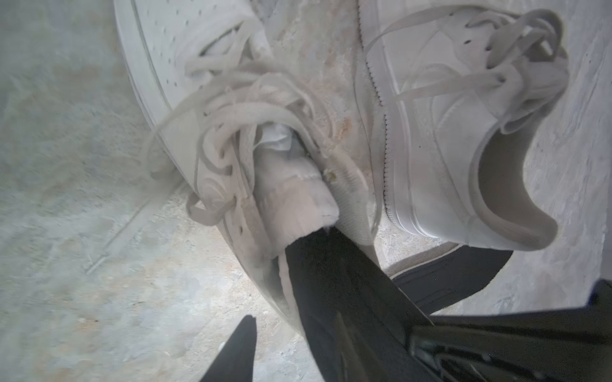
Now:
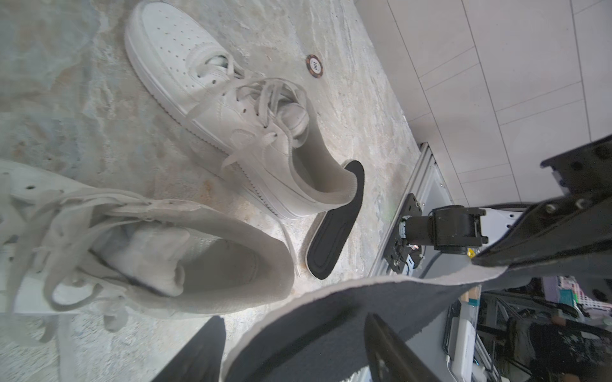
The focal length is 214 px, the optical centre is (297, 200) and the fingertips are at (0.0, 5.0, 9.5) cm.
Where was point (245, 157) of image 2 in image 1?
[411, 110]
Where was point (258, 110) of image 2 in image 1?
[494, 43]
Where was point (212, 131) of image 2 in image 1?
[395, 63]
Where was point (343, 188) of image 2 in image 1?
[530, 225]
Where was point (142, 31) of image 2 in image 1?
out of view
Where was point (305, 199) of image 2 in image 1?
[461, 205]
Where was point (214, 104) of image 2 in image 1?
[430, 23]
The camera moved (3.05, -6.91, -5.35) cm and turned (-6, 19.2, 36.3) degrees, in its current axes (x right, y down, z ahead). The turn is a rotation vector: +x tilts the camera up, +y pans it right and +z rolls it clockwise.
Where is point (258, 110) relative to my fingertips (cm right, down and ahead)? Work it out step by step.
Same point in image 1: (494, 43)
Lens distortion: small
Corrected for the turn = (494, 43) rotated by (6, -19.2, -36.3) degrees = (285, -31)
Parallax in y = -31 - 110 = -141 px
Pixels from centre = -31 - 200 = -231 px
Depth = (focal length * move down - pixels from centre * move ahead) / parallax = (214 * (-6.91) - (-231) * (-5.35)) / (-141) = (-1478.74 - 1235.85) / (-141) = -2714.59 / (-141) = 19.3 cm
Right of the camera: about -3.5 cm
Down from the camera: about -7.6 cm
From the fingertips = (right, down, depth) - fingertips = (-3.5, -7.6, 19.3) - (0.0, 5.0, 9.5) = (-3.5, -12.6, 9.8) cm
Would the fingertips close on that exact spot? no
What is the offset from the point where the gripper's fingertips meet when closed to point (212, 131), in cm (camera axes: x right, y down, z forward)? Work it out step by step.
Same point in image 1: (395, 63)
Lens distortion: small
Corrected for the turn = (395, 63) rotated by (6, -19.2, -36.3) degrees = (217, 22)
Parallax in y = 22 - 131 = -109 px
Pixels from centre = 22 - 200 = -178 px
Depth = (focal length * move down - pixels from centre * move ahead) / parallax = (214 * (-6.91) - (-178) * (-5.35)) / (-109) = (-1478.74 - 952.3) / (-109) = -2431.04 / (-109) = 22.3 cm
Right of the camera: about -8.8 cm
Down from the camera: about -6.8 cm
From the fingertips = (right, down, depth) - fingertips = (-8.8, -6.8, 22.3) - (0.0, 5.0, 9.5) = (-8.8, -11.8, 12.8) cm
Would the fingertips close on that exact spot? no
